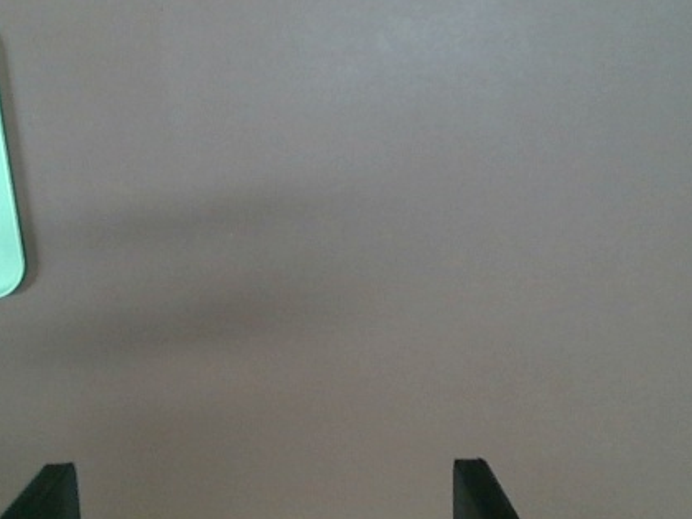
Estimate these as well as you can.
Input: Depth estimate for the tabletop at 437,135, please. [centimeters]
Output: 58.8 centimetres
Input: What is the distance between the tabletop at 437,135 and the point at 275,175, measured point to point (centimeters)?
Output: 15.3 centimetres
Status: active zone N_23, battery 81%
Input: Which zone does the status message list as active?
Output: The active zone is N_23.
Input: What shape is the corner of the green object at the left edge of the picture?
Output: Its visible corner is rounded.
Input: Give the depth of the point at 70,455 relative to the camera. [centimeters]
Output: 65.7 centimetres
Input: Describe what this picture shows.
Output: A mostly bare, greyish-brown surface is seen with part of a mint-green object at the left edge and two dark gripper fingertips at the bottom.
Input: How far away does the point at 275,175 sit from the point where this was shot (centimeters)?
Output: 59.2 centimetres
